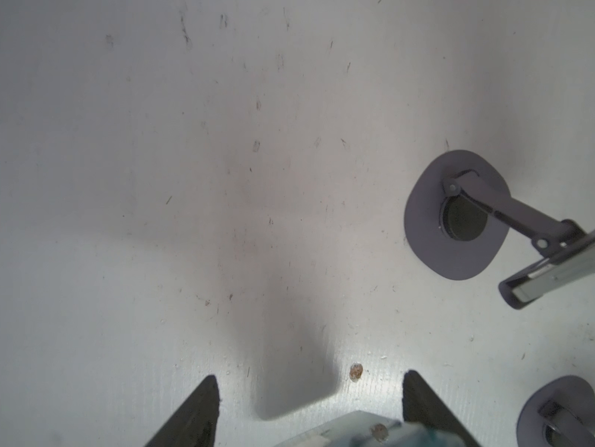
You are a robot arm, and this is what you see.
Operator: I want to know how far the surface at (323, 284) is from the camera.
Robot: About 170 mm.
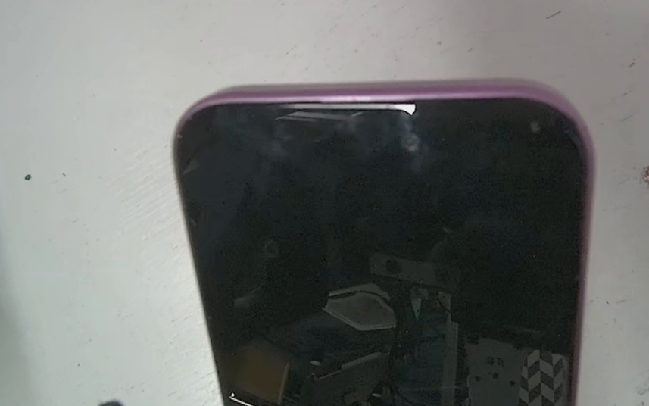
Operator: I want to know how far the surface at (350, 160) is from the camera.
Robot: About 85 mm.
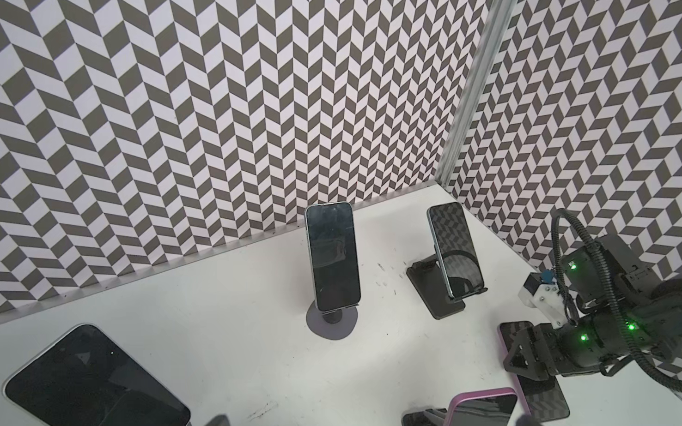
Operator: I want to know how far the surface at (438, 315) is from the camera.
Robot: About 520 mm.
